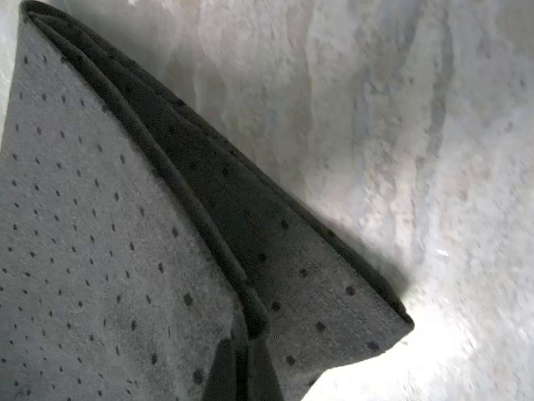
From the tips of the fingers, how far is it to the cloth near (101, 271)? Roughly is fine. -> The cloth near (101, 271) is located 5 in from the end effector's fingertips.
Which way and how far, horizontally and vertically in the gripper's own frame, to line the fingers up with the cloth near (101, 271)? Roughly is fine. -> The alignment correction needed for the cloth near (101, 271) in the gripper frame is 3 in to the left and 2 in down.
